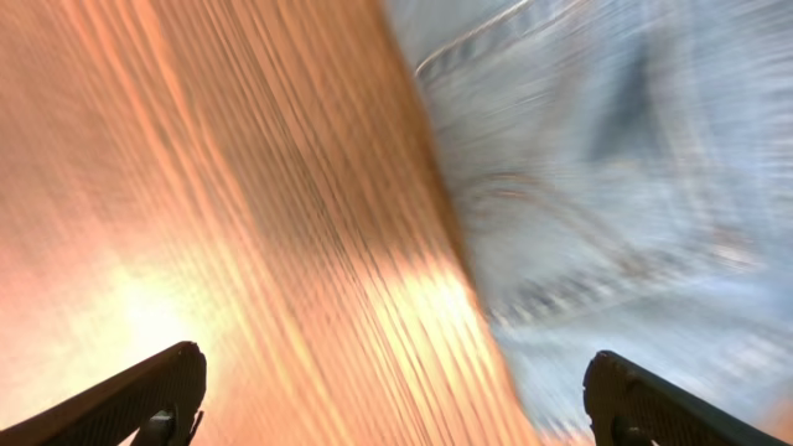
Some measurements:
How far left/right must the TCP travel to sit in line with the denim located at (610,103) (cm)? right: 11
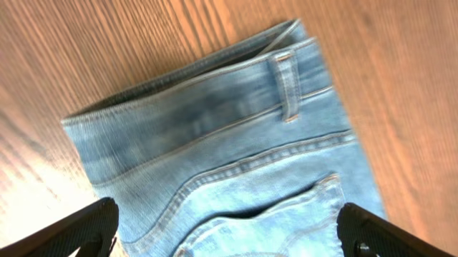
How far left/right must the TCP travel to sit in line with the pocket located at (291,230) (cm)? right: 6
